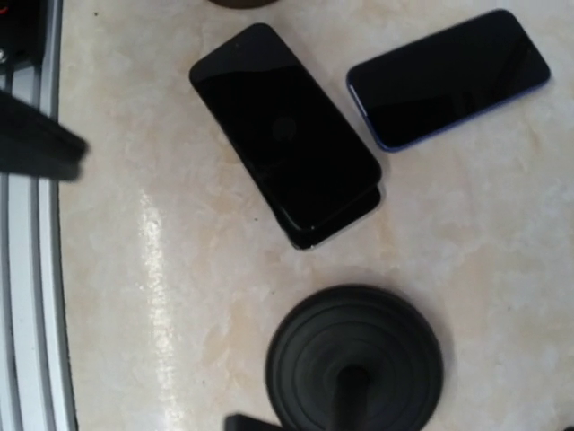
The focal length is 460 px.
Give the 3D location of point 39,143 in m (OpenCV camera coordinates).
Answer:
(-0.050, -0.015, 0.086)

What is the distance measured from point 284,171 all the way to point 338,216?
1.84 inches

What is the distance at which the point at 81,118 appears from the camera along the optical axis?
34.1 cm

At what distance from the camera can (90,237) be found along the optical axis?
32.2cm

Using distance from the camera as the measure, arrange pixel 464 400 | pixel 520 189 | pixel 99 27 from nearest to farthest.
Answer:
pixel 464 400, pixel 520 189, pixel 99 27

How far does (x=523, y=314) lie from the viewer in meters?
0.287

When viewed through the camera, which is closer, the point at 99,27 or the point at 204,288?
the point at 204,288

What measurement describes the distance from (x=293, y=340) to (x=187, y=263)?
0.092 metres

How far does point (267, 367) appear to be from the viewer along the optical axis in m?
0.282

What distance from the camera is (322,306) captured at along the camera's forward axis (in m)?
0.279

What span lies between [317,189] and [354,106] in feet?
0.239

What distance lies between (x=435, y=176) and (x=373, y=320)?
11.1cm

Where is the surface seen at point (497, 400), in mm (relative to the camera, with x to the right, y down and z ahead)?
(144, 124, 278)

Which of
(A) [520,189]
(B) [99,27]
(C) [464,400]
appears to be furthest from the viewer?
(B) [99,27]

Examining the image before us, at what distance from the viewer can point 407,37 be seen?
0.331 meters

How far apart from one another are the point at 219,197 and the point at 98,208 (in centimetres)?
9.3

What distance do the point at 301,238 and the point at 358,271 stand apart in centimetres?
4.4

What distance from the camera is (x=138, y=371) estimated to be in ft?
0.989

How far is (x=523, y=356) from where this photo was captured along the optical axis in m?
0.282

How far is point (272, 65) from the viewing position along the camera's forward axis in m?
0.314

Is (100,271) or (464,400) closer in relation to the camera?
(464,400)

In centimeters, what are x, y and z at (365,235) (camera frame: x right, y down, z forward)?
(5.6, 1.3, 30.6)

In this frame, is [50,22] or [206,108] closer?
[206,108]
